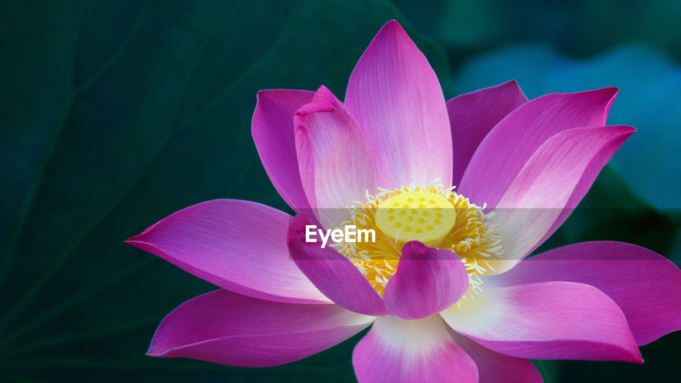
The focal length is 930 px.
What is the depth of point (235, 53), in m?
0.43
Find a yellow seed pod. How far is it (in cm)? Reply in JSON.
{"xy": [416, 217], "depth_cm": 34.8}
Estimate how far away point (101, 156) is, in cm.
42.0
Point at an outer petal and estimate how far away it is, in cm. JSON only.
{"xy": [252, 330], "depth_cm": 32.4}
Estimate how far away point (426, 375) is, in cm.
30.9
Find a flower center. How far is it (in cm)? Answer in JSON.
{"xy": [422, 226], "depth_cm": 34.7}
